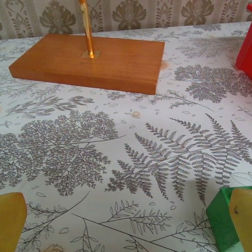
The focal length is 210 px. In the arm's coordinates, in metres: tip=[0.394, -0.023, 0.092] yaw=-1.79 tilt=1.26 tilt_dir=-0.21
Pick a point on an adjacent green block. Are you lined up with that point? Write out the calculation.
Adjacent green block: at (222, 212)
Going straight down, the gripper lands at: (130, 250)
Error right in the picture: about 0.062 m
Error up in the picture: about 0.014 m
Picture right, in the arm's axes = (cos(yaw), sin(yaw)) = (cos(-1.79), sin(-1.79)) = (-0.217, -0.976)
Picture up, in the arm's axes = (-sin(yaw), cos(yaw)) = (0.976, -0.217)
Move = error right * picture right + error up * picture up = 0.062 * (-0.217, -0.976) + 0.014 * (0.976, -0.217) = (0.000, -0.064) m
Target = tip + move = (0.394, -0.023) + (0.000, -0.064) = (0.394, -0.087) m
Length of the move = sqrt(0.000^2 + (-0.064)^2) = 0.064 m
Lined up (within 0.02 m)? 0.064 >= 0.02, so no
